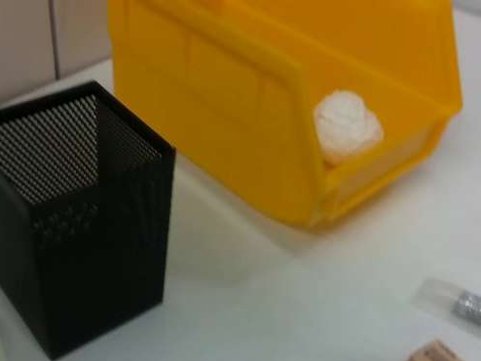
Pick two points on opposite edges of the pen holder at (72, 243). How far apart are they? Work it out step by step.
Physical size ≈ 12.3 cm
Opposite edges: (49, 96), (118, 325)
Size in pixels = sqrt((118 - 49)^2 + (325 - 96)^2) = 239 px
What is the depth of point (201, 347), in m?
0.314
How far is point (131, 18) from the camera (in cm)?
39.3
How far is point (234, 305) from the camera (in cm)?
33.5
